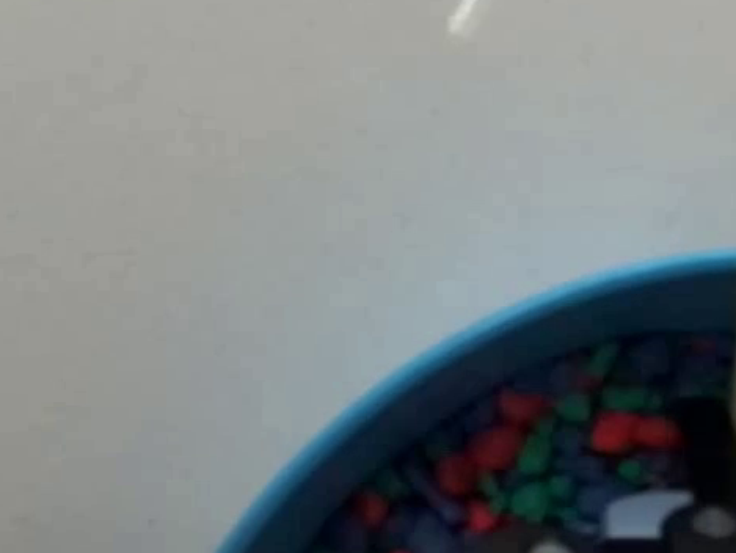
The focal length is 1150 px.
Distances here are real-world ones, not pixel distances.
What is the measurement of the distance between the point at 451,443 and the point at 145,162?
7.5 centimetres

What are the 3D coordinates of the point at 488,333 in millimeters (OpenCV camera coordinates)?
(15, 7, 146)

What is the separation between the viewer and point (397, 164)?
0.684 ft

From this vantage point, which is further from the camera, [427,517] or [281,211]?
[281,211]

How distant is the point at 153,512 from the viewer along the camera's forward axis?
0.694 ft

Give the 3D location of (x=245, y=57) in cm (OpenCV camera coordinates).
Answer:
(-2.0, -3.7, 20.6)

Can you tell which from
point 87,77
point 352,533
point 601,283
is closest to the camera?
point 601,283

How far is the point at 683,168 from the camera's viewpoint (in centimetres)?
21.0

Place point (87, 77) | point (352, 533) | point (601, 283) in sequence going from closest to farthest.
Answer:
1. point (601, 283)
2. point (352, 533)
3. point (87, 77)

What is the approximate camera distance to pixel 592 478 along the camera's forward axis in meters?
0.18

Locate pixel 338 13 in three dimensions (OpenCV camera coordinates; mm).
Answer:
(-4, -45, 206)

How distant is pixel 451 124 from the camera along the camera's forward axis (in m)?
0.21

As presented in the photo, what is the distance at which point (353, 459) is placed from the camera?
156 mm

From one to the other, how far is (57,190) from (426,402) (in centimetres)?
8.3

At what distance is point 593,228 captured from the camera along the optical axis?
0.689 feet

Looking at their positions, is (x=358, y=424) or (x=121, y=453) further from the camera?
(x=121, y=453)

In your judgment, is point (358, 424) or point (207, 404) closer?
point (358, 424)

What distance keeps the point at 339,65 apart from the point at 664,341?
7.6 centimetres

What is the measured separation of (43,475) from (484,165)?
0.311 feet

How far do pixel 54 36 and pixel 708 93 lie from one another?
0.11 m

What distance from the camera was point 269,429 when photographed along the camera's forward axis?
8.31 inches

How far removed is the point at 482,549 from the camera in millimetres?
120

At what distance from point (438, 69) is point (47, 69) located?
0.07 m
